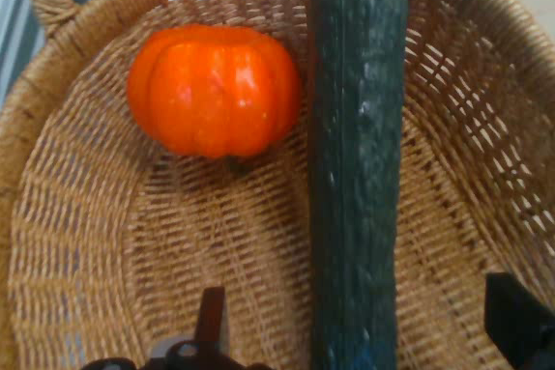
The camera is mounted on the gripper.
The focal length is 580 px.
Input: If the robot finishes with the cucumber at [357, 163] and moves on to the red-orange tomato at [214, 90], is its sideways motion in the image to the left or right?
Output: Left
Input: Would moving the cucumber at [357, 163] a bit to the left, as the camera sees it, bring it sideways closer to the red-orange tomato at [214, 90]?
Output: Yes
